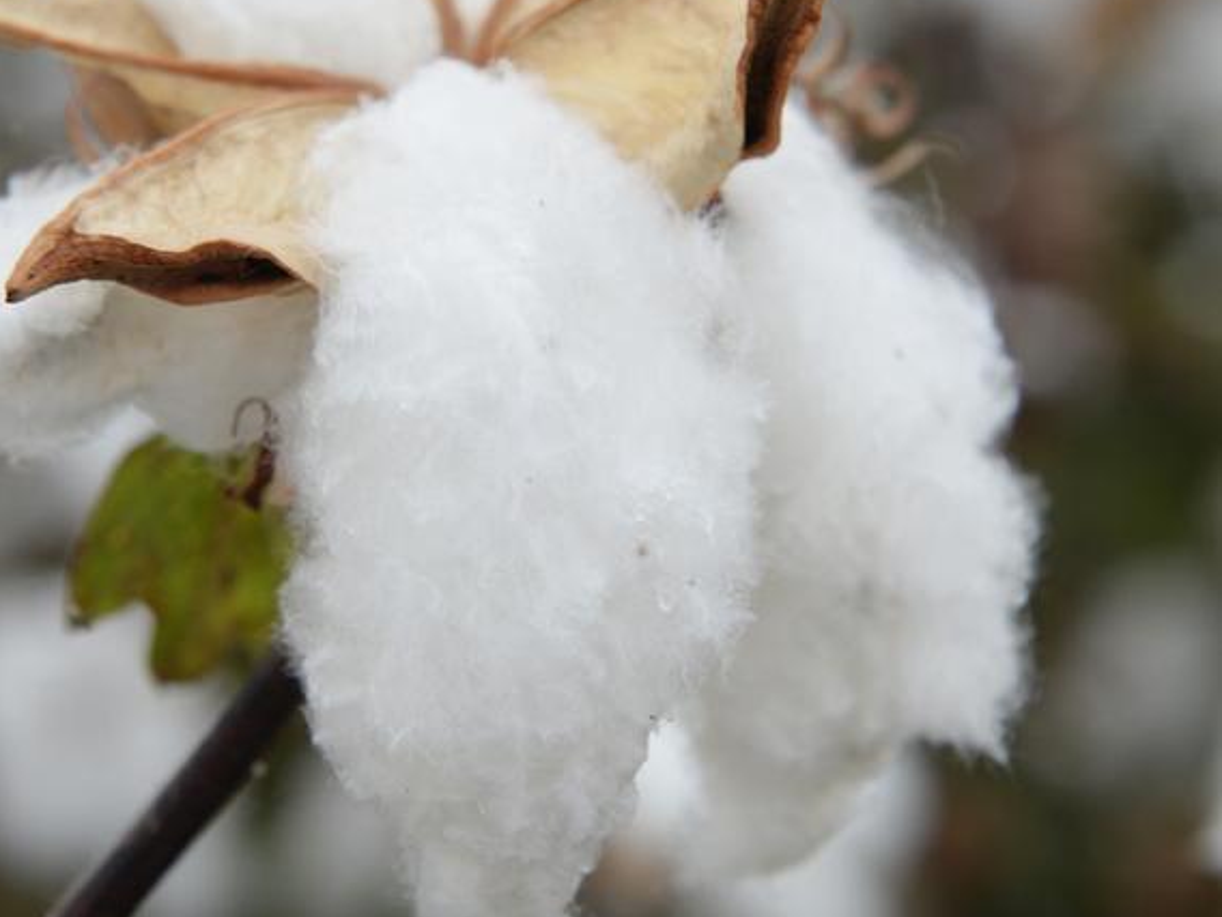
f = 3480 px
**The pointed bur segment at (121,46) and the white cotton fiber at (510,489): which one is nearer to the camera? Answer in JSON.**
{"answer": "white cotton fiber"}

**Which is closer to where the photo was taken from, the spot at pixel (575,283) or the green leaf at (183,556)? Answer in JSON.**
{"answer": "spot at pixel (575,283)"}

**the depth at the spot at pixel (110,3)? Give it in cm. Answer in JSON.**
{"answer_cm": 24.0}

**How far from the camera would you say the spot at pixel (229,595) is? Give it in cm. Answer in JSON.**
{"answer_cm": 24.6}

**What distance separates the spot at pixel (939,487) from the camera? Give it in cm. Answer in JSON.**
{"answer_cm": 23.5}

